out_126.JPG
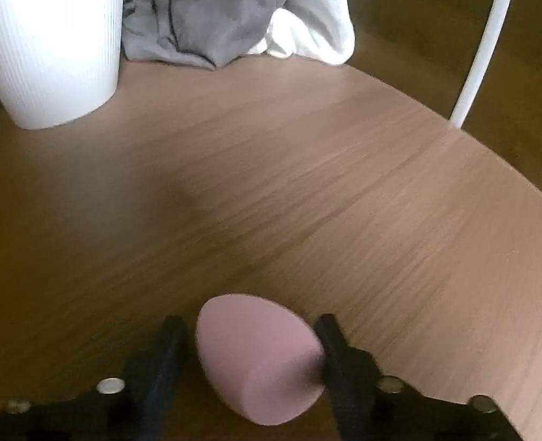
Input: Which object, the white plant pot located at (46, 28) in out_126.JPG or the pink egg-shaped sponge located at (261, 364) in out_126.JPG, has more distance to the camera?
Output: The white plant pot, by depth.
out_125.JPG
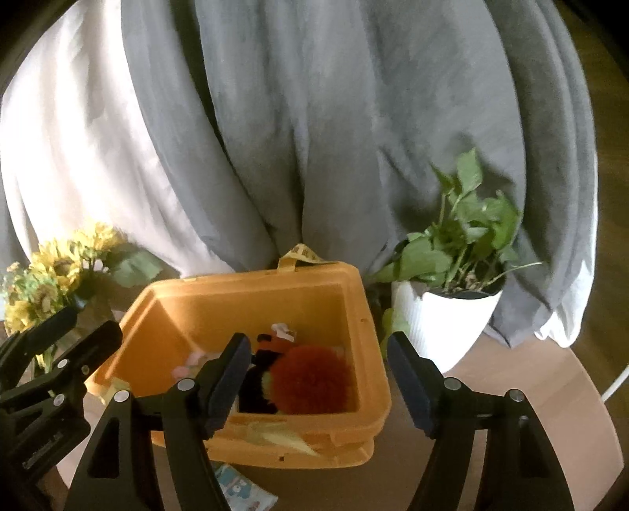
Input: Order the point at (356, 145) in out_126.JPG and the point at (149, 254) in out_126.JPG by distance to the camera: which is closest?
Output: The point at (149, 254) in out_126.JPG is closer.
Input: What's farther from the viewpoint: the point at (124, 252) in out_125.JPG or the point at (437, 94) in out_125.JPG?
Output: That would be the point at (124, 252) in out_125.JPG.
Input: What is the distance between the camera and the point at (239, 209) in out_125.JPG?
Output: About 31.1 cm from the camera.
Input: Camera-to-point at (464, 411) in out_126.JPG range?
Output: I'd say 6.2 cm.
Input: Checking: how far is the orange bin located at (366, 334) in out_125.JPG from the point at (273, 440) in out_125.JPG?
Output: Around 10.9 cm.
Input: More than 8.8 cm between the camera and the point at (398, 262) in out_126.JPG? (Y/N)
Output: Y
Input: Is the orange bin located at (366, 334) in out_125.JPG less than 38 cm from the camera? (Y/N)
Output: Y
